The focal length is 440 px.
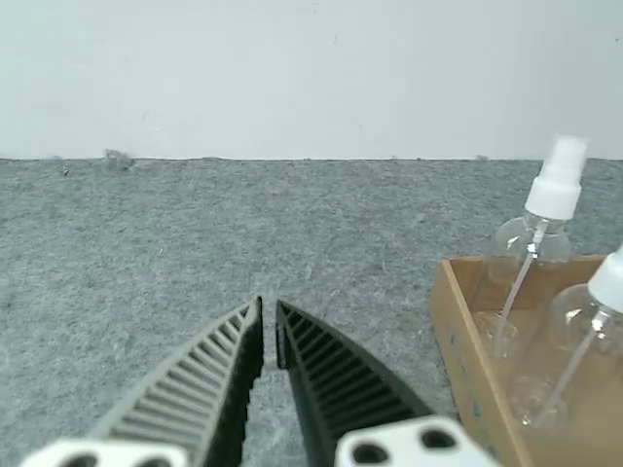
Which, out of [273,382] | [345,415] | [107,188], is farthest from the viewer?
[107,188]

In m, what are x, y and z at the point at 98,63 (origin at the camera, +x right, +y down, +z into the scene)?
(-0.197, -0.161, 0.409)

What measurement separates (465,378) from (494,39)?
1.000 ft

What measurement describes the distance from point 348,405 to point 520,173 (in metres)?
0.375

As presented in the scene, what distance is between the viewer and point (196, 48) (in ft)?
1.295

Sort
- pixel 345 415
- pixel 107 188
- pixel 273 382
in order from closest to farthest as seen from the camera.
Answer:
pixel 345 415 → pixel 273 382 → pixel 107 188

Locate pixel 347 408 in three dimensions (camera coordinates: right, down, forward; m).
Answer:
(0.007, 0.035, 0.090)

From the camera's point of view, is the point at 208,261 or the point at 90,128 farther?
the point at 90,128

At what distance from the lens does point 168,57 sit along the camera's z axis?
402 mm

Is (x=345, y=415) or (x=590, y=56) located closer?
(x=345, y=415)

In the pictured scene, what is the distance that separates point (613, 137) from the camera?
1.444ft

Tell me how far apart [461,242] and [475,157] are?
155mm

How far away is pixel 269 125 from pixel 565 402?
0.331 m

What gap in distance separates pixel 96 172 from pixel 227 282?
0.187m

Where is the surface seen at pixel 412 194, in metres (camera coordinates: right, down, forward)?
(0.087, -0.037, 0.377)

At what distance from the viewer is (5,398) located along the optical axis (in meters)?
0.244

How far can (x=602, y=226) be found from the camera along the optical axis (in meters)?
0.358

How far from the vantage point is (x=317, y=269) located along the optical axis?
1.024 feet

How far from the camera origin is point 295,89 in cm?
41.4

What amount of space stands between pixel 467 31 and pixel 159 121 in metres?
0.298

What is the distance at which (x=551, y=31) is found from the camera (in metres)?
0.382

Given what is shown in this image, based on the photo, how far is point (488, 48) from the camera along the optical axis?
1.281 ft

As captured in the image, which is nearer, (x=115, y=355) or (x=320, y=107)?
(x=115, y=355)
